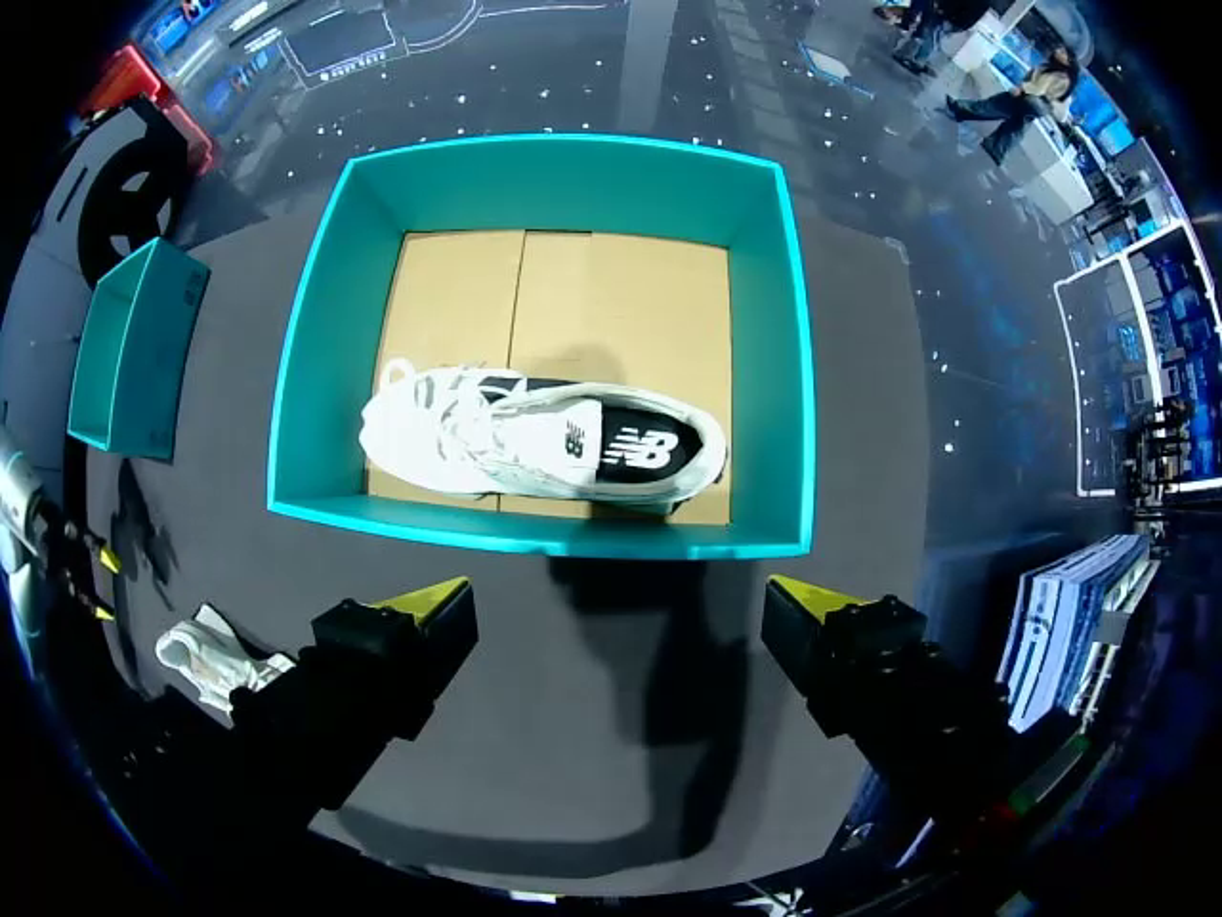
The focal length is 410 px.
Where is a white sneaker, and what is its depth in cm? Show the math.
Location: (543, 438)
Endpoints: (539, 497), (549, 381)
Size in pixels = √((549 - 539)² + (497 - 381)²) = 116 px
True size ≈ 7.9 cm
Distance from the camera = focal length · true size / size in pixels = 410 · 7.9 / 116 = 27.9 cm
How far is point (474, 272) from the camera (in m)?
0.366
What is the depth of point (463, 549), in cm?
34.6
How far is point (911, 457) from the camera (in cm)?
39.3
